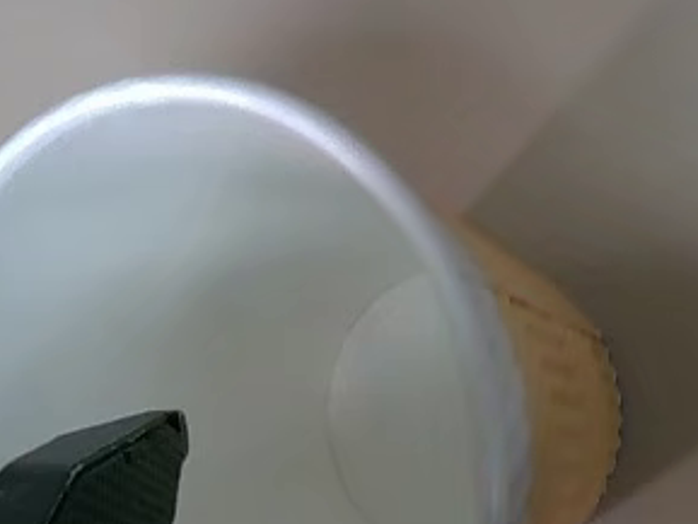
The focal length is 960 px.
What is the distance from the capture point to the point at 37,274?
0.373 ft

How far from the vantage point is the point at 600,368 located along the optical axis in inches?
5.55

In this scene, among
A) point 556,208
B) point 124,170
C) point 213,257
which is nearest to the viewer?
point 124,170

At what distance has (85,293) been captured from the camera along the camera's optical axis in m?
0.119

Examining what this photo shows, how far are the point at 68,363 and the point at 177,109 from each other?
0.125 feet

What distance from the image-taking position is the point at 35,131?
0.339 feet

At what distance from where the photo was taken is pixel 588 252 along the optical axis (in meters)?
0.154

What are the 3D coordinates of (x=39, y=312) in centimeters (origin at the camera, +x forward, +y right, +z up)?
(11.5, -3.7, -0.6)

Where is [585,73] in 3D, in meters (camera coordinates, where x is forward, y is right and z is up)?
(0.156, 0.038, 0.030)

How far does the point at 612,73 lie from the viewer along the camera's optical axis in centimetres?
15.4

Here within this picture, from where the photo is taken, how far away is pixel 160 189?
0.381ft

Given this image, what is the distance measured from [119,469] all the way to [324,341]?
0.262 feet

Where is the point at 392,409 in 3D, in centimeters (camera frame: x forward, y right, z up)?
(16.2, 0.8, -2.6)

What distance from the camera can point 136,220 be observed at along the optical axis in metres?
0.119

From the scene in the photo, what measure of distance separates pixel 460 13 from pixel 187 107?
0.082 meters

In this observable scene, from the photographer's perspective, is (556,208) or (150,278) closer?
(150,278)

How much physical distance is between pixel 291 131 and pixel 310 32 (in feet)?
0.283

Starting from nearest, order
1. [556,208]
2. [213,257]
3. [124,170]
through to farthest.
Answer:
[124,170] → [213,257] → [556,208]

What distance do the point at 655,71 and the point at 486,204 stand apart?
34mm

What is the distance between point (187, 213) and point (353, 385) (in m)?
0.056

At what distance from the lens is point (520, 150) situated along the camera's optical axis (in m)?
0.161

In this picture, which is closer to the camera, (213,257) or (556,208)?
(213,257)
